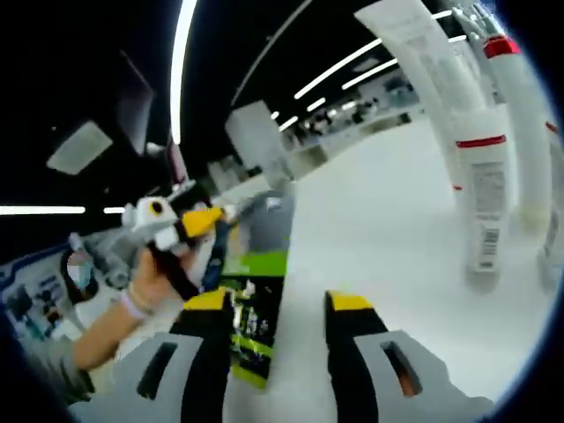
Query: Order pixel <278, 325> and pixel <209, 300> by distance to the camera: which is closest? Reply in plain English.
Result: Of pixel <278, 325> and pixel <209, 300>, the one in front from the camera's view is pixel <209, 300>.
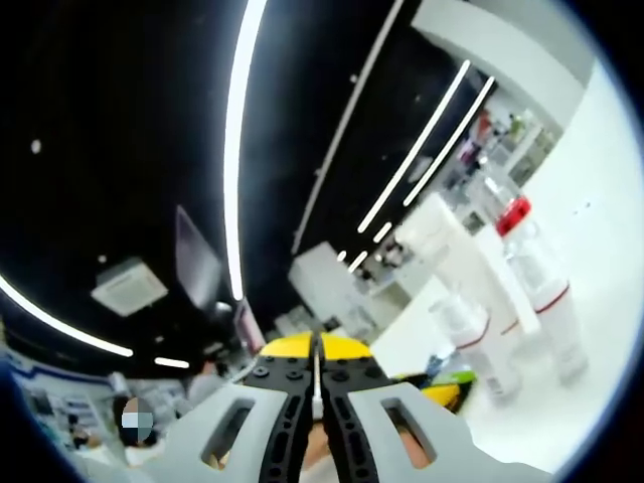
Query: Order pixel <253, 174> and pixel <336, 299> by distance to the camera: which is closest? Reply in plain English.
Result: Of pixel <253, 174> and pixel <336, 299>, the one in front from the camera's view is pixel <253, 174>.
